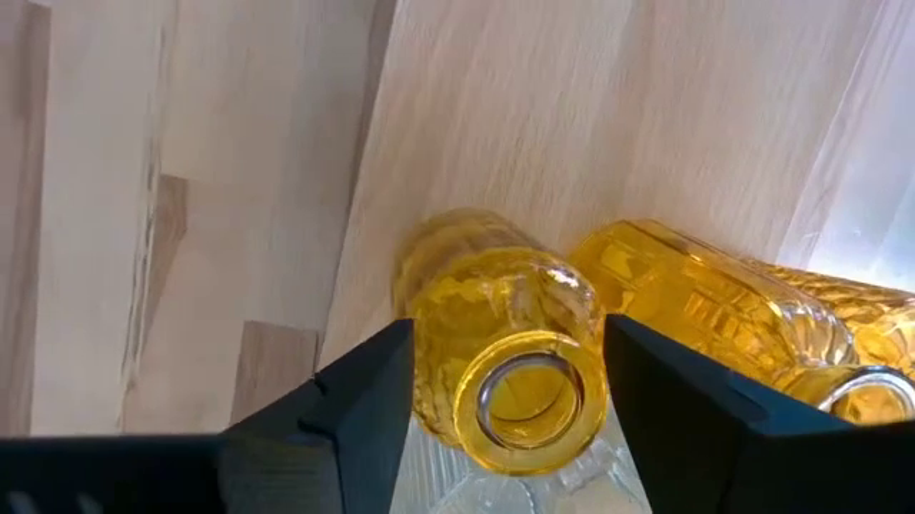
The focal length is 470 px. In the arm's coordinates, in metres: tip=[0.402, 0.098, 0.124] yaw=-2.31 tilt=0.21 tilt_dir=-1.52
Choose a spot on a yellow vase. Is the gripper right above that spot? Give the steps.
Yellow vase: pixel (501, 304)
Spot straight below the gripper: (510, 338)
Gap right in the image ≈ -0.002 m
Gap up in the image ≈ 0.007 m
Image right, in the arm's axes = (cos(yaw), sin(yaw)) = (cos(-2.31), sin(-2.31)) = (-0.674, -0.739)
Image up, in the arm's axes = (-sin(yaw), cos(yaw)) = (0.739, -0.674)
Move = gap right · image right + gap up · image up = -0.002 · (-0.674, -0.739) + 0.007 · (0.739, -0.674) = (0.007, -0.003) m
Target = tip + move = (0.402, 0.098) + (0.007, -0.003) = (0.409, 0.095) m
Length of the move = √(0.007² + (-0.003)²) = 0.008 m
Lined up (within 0.02 m)? 0.008 < 0.02, so yes
